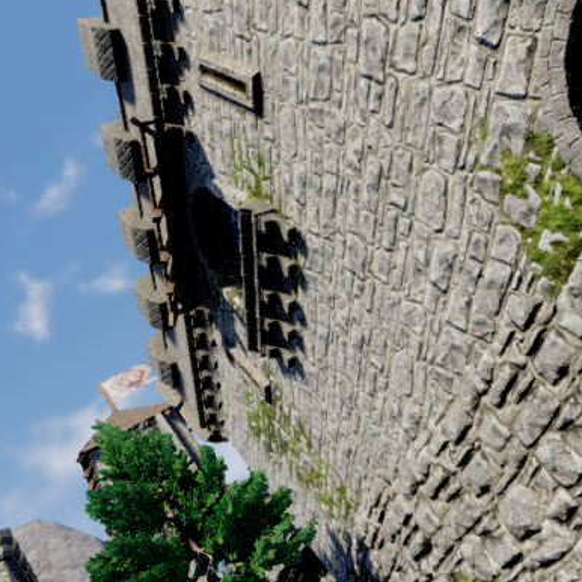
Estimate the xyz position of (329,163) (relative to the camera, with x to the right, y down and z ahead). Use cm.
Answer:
(70, -225, 828)

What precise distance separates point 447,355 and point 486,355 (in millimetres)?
876

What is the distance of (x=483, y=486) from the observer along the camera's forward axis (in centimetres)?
726

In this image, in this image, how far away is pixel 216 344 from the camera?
16666 millimetres

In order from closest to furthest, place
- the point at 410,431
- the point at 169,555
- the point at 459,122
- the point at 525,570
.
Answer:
the point at 459,122
the point at 525,570
the point at 410,431
the point at 169,555

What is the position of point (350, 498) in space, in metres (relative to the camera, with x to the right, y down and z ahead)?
(1.57, 5.14, 12.50)

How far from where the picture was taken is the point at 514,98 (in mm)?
5063

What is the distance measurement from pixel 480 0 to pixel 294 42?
3661mm

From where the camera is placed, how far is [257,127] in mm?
9775

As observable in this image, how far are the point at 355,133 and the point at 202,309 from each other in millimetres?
9992

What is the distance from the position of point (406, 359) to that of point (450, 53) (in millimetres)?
5125

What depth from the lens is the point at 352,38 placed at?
6.76m

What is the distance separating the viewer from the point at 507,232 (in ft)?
19.1

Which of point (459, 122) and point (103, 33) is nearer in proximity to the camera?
point (459, 122)

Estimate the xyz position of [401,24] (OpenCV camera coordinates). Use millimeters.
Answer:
(1464, -3523, 5951)

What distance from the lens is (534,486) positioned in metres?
6.53

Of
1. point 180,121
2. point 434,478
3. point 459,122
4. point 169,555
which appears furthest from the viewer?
point 180,121

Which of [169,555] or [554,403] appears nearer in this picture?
[554,403]

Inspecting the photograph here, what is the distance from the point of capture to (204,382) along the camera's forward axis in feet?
60.7

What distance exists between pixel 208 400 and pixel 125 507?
20.9ft

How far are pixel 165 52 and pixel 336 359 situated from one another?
8207 millimetres

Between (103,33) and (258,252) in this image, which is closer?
(258,252)

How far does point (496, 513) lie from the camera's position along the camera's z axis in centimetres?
722
